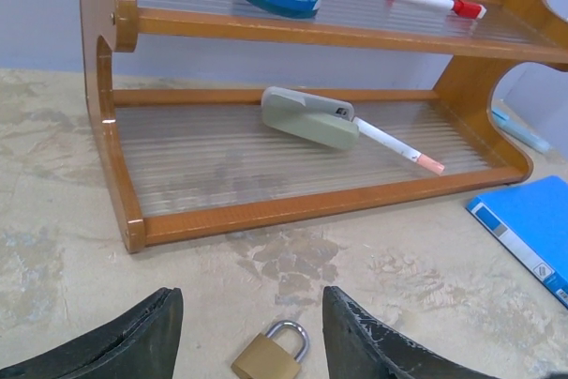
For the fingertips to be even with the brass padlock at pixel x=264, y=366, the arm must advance 2.9 cm.
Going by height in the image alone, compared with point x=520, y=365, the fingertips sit higher.
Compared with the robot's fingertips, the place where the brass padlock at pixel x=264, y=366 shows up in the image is lower.
